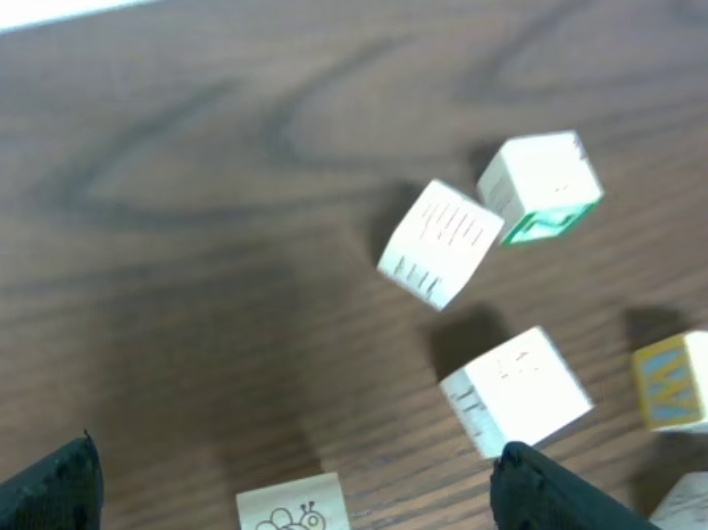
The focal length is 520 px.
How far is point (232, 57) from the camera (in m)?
0.249
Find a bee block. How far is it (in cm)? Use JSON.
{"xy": [292, 516], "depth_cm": 14.6}
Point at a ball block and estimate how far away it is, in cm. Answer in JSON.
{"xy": [540, 189], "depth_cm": 19.4}
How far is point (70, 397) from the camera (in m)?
0.184
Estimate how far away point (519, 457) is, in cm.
8.6
